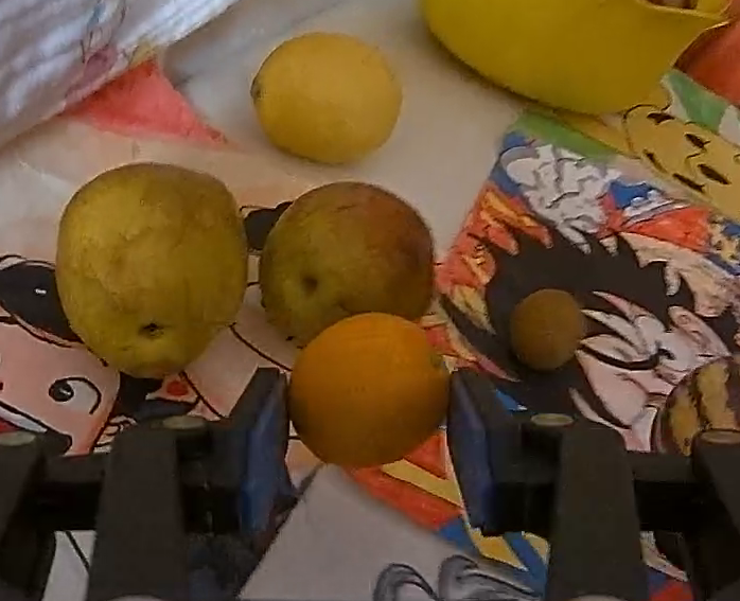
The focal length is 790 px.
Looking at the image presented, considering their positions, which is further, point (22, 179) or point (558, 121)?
point (558, 121)

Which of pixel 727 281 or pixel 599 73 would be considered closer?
pixel 727 281

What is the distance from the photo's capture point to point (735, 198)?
1.550 ft

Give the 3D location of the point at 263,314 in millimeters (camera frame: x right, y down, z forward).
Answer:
(-34, 5, 252)

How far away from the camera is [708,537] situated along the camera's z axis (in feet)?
0.277

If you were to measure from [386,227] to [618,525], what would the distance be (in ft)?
0.520

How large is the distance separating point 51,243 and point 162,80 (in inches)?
4.21

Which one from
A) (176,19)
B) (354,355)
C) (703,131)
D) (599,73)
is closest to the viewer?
(354,355)

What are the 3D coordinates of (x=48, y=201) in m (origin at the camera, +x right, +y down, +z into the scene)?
(-0.108, -0.031, 0.247)

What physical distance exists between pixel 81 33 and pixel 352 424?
13.7 centimetres

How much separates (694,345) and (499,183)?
121 mm

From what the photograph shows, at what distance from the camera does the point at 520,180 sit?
385 mm

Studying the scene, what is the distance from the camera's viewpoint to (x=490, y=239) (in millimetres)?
334

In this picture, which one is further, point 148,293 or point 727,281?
point 727,281

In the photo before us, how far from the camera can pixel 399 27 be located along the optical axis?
46.4 cm

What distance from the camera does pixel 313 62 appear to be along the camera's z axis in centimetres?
30.4

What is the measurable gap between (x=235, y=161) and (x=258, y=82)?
34 mm

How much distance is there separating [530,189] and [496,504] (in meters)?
0.298

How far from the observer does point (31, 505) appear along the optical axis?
8.7 centimetres

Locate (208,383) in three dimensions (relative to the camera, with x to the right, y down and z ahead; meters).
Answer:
(-0.047, 0.024, 0.224)

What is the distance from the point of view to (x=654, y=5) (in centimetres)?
37.6

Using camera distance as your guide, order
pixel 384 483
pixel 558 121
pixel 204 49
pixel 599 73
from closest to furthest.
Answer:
pixel 384 483 < pixel 204 49 < pixel 599 73 < pixel 558 121

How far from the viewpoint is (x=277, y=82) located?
305 millimetres
